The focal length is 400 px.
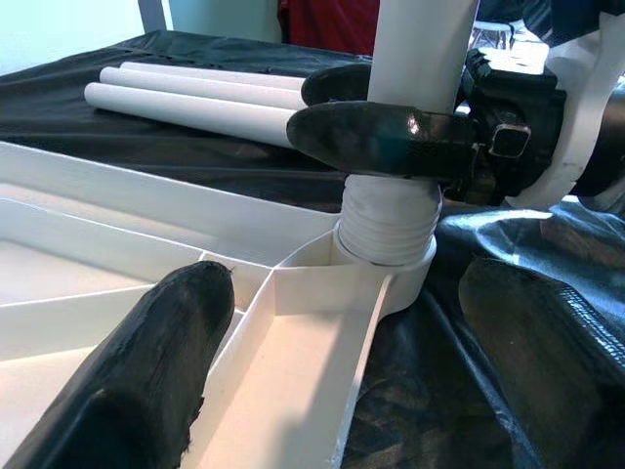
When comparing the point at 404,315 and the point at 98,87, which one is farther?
the point at 98,87

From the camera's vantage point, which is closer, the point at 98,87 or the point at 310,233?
the point at 310,233

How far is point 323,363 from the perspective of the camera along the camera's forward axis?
0.176 m

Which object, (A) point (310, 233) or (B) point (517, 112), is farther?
(A) point (310, 233)

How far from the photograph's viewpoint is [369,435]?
157mm

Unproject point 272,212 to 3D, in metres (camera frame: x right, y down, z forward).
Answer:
(-0.025, -0.013, 0.228)

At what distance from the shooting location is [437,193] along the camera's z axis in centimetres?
17.3

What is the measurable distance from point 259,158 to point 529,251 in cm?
22.0

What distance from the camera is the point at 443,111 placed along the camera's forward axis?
5.97 inches

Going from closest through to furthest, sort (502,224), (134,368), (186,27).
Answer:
(134,368), (502,224), (186,27)

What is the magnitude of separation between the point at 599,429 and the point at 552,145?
113mm

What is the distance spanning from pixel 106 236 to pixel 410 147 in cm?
16.2

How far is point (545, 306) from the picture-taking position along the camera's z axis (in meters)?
0.071

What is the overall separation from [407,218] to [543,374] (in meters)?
0.111

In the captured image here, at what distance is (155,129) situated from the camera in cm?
39.0

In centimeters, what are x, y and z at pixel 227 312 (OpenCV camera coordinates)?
(-2.2, 1.9, 9.8)

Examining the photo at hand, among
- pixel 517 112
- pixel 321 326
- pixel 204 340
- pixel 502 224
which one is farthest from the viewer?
pixel 502 224

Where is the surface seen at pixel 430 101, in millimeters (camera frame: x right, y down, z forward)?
(43, -51, 150)

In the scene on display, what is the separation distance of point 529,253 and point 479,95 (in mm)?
140

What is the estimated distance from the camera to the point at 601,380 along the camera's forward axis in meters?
0.059

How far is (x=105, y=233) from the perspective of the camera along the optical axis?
8.07 inches

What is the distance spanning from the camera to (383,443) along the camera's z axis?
15.4 centimetres

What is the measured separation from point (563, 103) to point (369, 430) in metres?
0.142
